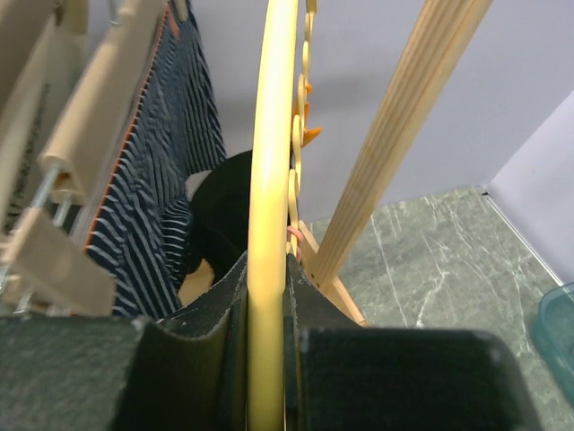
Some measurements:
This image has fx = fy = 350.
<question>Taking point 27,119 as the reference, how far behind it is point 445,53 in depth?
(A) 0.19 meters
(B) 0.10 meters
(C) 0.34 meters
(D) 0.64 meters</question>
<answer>B</answer>
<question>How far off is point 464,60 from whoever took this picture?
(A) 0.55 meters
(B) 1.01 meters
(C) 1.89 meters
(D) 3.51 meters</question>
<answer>A</answer>
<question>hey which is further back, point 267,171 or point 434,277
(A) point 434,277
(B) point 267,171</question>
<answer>A</answer>
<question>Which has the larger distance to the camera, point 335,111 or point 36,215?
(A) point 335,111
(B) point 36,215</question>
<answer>A</answer>
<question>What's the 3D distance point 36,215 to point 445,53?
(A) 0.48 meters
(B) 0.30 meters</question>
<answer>B</answer>
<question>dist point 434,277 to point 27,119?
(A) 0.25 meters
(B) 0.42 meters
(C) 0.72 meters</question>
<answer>C</answer>
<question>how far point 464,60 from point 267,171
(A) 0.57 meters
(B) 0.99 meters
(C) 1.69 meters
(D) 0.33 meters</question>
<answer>A</answer>
